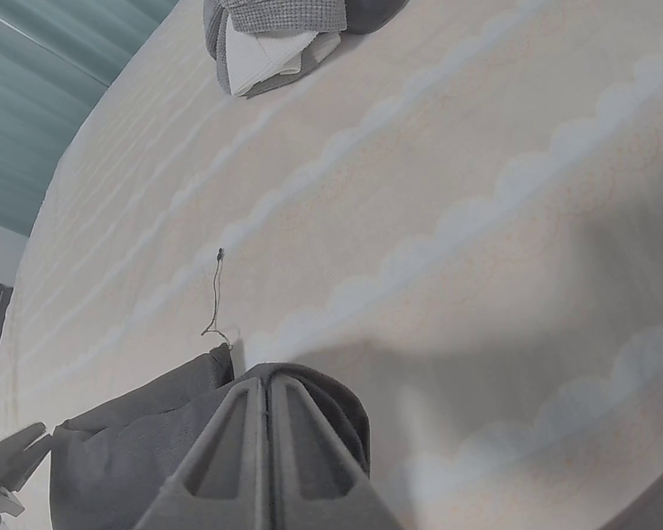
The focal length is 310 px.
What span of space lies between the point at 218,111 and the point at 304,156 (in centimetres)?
14.4

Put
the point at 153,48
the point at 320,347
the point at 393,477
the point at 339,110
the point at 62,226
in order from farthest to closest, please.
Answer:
the point at 153,48, the point at 62,226, the point at 339,110, the point at 320,347, the point at 393,477

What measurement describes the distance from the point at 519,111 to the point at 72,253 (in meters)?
0.572

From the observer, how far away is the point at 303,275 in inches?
6.04

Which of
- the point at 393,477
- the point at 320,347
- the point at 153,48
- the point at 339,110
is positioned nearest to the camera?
the point at 393,477

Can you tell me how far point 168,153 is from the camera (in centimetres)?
28.5

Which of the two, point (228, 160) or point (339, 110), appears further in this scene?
point (228, 160)

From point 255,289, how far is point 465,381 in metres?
0.111

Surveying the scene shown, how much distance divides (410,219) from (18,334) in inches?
34.28

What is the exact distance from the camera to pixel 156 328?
0.203 meters

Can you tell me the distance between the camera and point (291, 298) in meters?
0.153

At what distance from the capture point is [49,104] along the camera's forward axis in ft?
3.305

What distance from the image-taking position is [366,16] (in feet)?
0.554

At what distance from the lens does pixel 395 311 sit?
0.416 ft

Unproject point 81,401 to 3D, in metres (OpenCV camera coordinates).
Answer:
(-0.245, 0.152, 0.237)

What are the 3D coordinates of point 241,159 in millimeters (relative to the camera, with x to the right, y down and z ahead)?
(-64, -77, 208)

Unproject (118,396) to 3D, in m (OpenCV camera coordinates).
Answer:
(-0.152, 0.105, 0.187)

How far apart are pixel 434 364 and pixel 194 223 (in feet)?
0.615

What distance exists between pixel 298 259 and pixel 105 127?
74.8cm

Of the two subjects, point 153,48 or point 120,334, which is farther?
point 153,48

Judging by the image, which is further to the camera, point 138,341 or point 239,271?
point 138,341

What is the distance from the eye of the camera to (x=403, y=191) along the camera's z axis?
13.9 cm

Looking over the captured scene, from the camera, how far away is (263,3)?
147 mm
